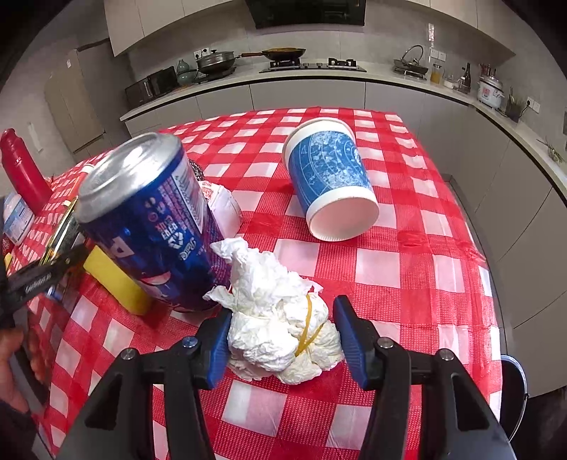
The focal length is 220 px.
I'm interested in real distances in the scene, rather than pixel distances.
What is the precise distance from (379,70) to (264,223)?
1706 millimetres

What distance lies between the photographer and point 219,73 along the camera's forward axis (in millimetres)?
1307

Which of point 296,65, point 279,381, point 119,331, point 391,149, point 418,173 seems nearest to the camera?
point 279,381

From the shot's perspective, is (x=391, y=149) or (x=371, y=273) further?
(x=391, y=149)

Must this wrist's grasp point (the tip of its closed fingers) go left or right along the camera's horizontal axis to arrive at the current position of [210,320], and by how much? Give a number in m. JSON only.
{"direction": "left", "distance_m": 0.035}

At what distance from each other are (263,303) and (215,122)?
0.430 m

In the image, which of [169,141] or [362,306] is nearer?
[169,141]

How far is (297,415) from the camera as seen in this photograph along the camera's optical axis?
9.8cm

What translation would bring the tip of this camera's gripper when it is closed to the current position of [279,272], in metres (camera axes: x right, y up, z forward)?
(-0.004, 0.022, -0.022)

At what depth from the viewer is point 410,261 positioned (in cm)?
15.1

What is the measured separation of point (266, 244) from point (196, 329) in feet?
0.286

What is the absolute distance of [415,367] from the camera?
0.061 m

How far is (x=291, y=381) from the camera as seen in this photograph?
0.294 ft

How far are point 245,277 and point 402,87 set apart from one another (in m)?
1.613

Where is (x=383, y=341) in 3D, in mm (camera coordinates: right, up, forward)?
(38, -38, 73)

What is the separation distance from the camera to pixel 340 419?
0.093m

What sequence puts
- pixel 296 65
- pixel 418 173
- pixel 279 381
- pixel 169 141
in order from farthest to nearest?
pixel 296 65
pixel 418 173
pixel 279 381
pixel 169 141

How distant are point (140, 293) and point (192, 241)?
0.088 meters

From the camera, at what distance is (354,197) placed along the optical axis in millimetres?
131

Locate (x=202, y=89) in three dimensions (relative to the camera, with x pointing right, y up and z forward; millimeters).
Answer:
(-622, 1162, 1243)

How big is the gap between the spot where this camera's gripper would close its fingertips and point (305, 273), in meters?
0.034

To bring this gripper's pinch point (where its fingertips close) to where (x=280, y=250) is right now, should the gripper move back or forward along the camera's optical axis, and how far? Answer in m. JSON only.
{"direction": "forward", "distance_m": 0.044}

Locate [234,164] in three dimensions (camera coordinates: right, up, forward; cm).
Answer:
(-6.7, 10.4, 26.4)

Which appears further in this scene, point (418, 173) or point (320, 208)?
point (418, 173)

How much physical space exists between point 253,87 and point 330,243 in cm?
151.8

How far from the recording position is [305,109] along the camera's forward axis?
37.7 cm

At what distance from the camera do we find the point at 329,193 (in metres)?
0.135
